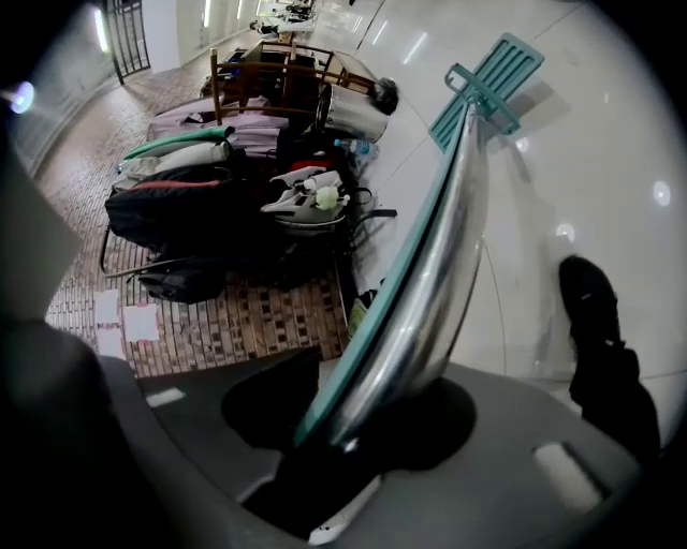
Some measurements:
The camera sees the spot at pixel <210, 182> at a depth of 40.9cm.
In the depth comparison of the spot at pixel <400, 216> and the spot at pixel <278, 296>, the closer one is the spot at pixel <400, 216>.
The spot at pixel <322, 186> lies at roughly 60.5cm from the camera.
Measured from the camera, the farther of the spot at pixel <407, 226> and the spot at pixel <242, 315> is the spot at pixel <242, 315>.
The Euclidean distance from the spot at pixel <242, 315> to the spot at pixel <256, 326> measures 9.3cm.
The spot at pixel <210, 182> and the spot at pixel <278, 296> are 62.0cm apart.
